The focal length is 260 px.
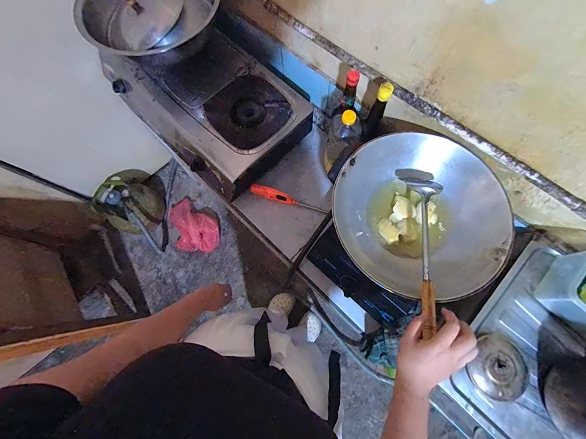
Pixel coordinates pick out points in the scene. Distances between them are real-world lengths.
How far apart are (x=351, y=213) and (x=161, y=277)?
112.5cm

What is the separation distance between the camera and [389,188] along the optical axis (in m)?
0.666

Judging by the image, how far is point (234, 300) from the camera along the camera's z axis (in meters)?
1.306

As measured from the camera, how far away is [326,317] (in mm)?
1295

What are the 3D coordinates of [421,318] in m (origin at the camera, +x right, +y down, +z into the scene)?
(0.218, 0.169, 0.442)

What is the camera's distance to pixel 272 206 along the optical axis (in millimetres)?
809

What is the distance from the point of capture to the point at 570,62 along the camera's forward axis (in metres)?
0.388

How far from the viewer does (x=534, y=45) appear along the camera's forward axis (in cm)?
40.3

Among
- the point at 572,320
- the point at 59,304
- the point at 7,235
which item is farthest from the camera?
the point at 7,235

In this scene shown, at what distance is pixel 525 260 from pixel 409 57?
530 mm

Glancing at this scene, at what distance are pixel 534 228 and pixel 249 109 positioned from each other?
0.815 meters

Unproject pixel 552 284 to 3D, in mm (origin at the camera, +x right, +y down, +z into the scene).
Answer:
(579, 144, 580)

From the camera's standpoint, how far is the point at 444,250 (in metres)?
0.611

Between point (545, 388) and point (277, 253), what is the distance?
2.187 feet

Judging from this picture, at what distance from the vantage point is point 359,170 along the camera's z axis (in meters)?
0.627

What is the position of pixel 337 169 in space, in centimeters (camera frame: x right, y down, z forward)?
(10.1, -11.3, 59.0)

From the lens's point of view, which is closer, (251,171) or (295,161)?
(251,171)

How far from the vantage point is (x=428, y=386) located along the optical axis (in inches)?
15.50

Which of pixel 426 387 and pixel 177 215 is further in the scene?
pixel 177 215

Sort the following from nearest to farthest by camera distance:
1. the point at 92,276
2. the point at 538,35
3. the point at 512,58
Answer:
the point at 538,35 < the point at 512,58 < the point at 92,276

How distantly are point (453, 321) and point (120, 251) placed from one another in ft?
4.755

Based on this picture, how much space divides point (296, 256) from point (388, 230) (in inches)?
10.95
